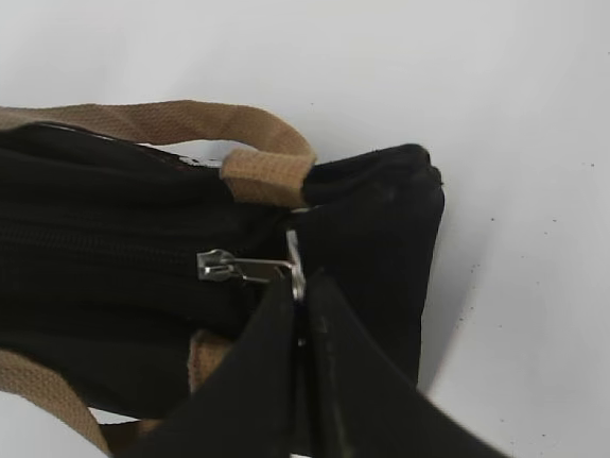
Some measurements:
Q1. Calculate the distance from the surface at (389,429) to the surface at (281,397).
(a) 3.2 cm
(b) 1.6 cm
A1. (b) 1.6 cm

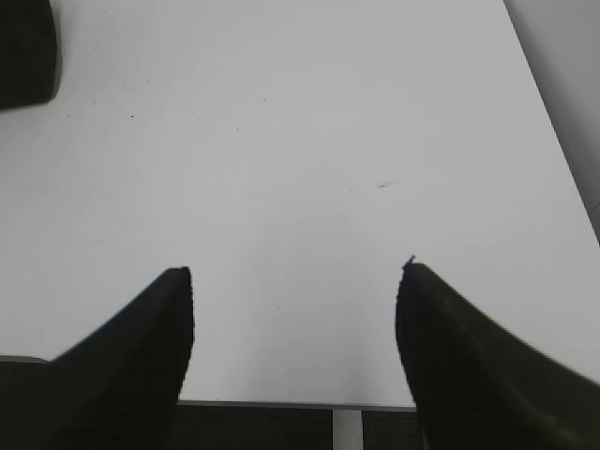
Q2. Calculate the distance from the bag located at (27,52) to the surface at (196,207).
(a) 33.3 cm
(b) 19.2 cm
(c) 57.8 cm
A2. (b) 19.2 cm

